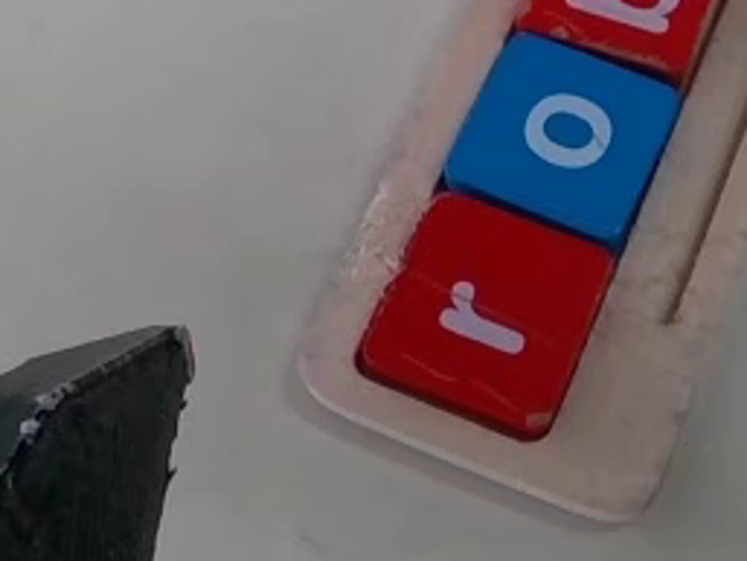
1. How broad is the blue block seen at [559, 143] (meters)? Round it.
0.03 meters
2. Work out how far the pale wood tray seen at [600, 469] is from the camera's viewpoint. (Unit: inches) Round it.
7 inches
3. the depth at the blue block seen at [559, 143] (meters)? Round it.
0.19 meters
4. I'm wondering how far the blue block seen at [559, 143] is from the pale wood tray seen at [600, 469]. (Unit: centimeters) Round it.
5 centimeters
